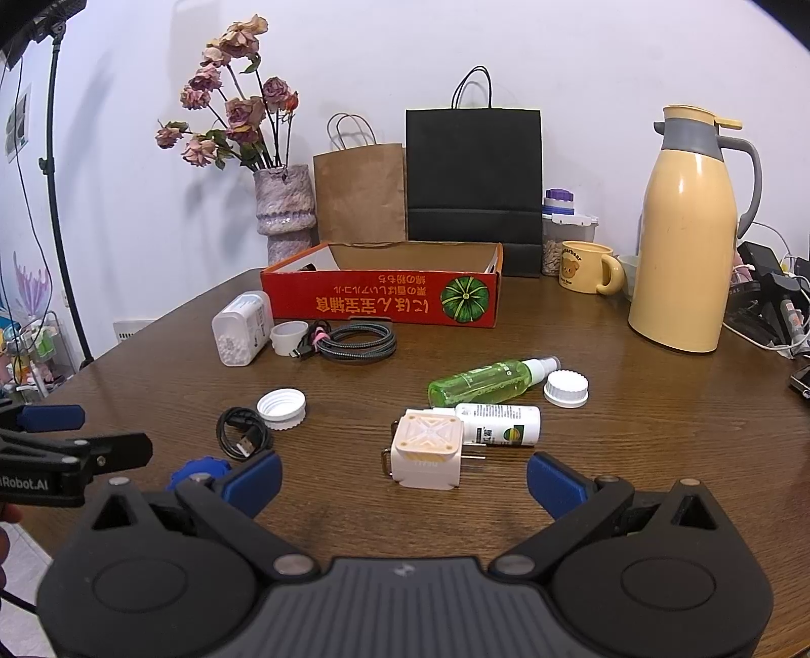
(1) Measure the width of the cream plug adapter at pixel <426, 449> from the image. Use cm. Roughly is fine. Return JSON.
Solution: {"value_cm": 4}
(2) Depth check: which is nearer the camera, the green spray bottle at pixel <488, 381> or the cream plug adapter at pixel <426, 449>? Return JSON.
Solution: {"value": "cream plug adapter"}
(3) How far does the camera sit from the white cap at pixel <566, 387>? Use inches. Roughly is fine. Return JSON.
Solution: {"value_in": 12}
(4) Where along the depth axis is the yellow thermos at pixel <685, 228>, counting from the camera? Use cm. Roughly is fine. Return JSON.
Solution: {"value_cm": 32}
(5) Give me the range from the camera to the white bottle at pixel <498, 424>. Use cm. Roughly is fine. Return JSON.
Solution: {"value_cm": 25}
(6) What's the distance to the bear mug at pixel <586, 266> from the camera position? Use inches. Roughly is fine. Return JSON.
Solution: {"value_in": 22}
